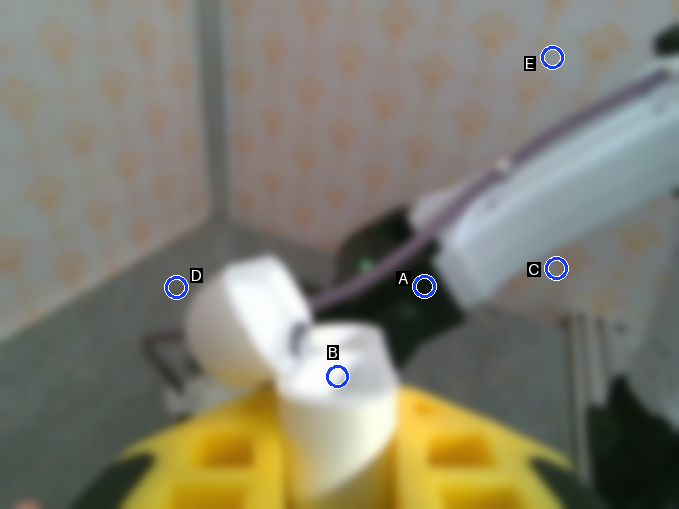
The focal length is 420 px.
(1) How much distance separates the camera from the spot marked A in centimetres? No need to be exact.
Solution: 23 cm.
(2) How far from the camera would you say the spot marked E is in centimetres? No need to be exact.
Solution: 57 cm.
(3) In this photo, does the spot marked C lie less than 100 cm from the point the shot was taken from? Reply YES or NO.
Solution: YES.
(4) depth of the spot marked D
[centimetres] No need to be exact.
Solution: 68 cm.
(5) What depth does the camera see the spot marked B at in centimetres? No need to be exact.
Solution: 7 cm.
